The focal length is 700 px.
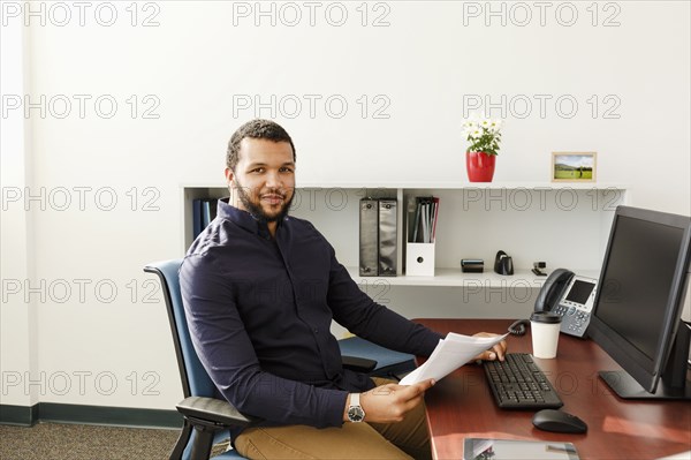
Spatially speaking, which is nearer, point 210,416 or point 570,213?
point 210,416

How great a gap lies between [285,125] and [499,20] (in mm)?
1033

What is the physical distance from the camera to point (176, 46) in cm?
319

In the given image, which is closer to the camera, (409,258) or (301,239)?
(301,239)

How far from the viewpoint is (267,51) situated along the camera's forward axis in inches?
123

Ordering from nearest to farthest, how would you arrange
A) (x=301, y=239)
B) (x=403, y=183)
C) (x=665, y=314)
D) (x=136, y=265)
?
(x=665, y=314) < (x=301, y=239) < (x=403, y=183) < (x=136, y=265)

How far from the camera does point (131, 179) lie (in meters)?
3.28

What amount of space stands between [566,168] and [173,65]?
180cm

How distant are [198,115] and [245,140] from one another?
1.32m

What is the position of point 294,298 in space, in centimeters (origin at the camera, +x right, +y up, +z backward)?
(-14, -19, -195)

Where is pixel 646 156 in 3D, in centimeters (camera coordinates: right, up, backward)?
(128, 31, -296)

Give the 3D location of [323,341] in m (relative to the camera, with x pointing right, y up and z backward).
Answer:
(-0.06, -0.32, -1.97)

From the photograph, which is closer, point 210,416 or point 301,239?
point 210,416

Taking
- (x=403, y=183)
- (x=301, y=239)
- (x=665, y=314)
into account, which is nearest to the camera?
(x=665, y=314)

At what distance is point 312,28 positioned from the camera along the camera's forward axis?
3088 mm

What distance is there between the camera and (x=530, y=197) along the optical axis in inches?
120

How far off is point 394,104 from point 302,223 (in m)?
1.08

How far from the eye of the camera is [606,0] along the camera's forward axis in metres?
2.92

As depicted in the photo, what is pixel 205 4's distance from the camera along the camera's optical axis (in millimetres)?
3150

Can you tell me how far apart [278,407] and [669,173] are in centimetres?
210

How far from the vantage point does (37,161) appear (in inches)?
132

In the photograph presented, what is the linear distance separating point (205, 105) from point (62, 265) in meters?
1.05

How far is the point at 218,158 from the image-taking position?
320cm
